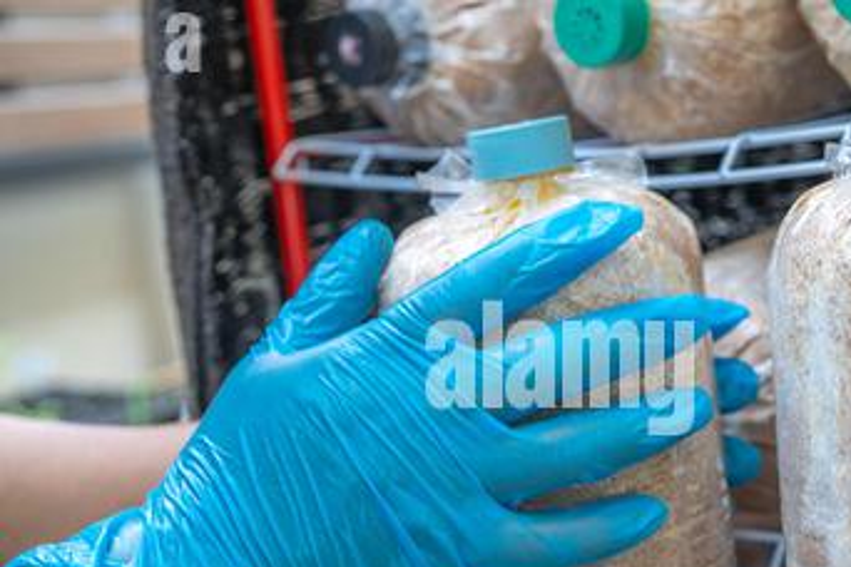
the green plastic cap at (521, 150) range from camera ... 26 in
